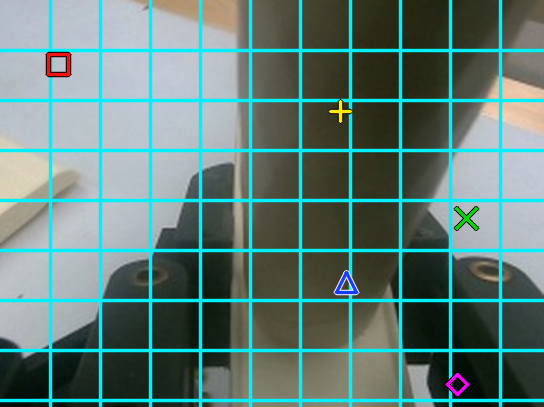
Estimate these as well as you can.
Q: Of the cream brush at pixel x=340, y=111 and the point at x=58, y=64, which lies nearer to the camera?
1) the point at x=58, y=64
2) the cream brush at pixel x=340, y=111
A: 2
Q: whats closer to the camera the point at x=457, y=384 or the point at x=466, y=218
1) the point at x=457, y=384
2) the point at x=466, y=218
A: 1
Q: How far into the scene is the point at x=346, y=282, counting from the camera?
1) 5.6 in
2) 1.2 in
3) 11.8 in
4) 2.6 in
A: 4
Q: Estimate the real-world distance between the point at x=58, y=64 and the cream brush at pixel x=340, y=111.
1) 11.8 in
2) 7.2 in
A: 1
